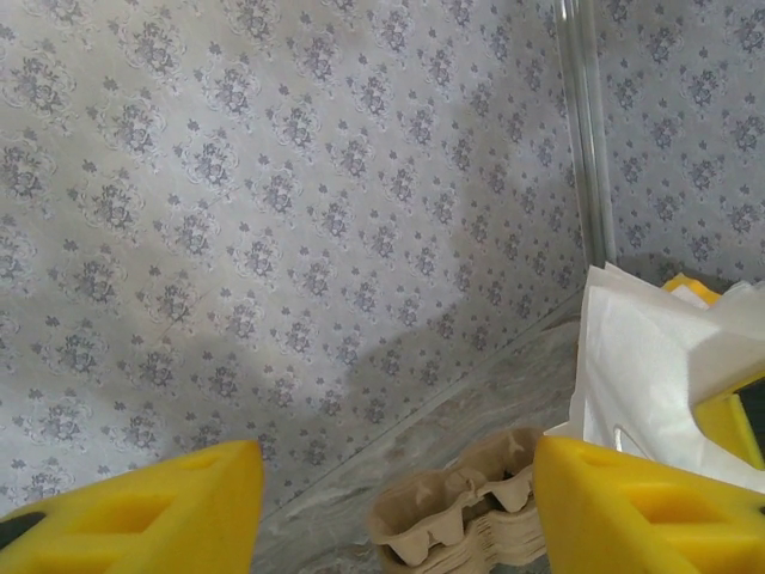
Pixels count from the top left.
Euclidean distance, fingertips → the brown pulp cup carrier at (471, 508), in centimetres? 42.3 cm
